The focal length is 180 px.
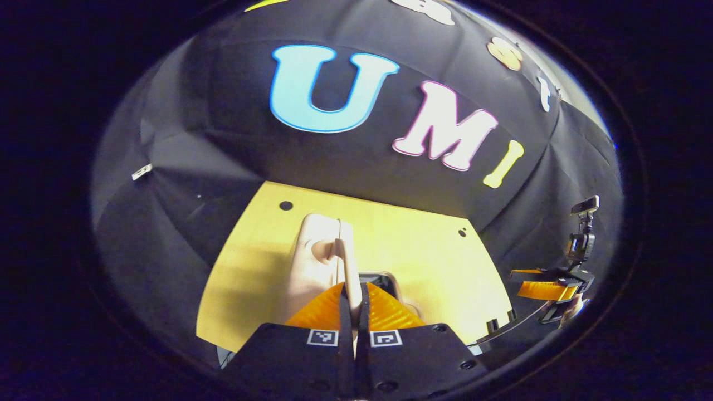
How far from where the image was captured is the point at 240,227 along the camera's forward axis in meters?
0.502

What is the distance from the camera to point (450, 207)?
842 mm

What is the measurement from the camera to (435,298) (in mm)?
525

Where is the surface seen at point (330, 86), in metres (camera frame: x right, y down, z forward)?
(-0.080, -0.359, 0.382)

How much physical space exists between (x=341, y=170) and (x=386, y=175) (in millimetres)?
169

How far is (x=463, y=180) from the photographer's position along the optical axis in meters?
0.701

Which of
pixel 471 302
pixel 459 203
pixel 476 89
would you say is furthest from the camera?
pixel 459 203

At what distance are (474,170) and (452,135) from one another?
244 mm

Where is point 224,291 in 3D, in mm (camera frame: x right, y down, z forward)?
(-359, 263, 316)

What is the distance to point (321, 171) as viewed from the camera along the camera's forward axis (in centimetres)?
62.1

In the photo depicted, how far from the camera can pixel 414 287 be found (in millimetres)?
551

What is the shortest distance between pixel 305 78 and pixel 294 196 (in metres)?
0.500

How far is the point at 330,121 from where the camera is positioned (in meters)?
0.466

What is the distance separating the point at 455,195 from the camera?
2.530 feet

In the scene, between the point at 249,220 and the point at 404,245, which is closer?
the point at 249,220

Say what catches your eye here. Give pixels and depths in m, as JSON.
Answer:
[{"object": "table", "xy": [423, 245], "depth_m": 0.715}]

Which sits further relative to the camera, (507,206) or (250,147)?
(507,206)

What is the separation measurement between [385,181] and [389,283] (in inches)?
16.39
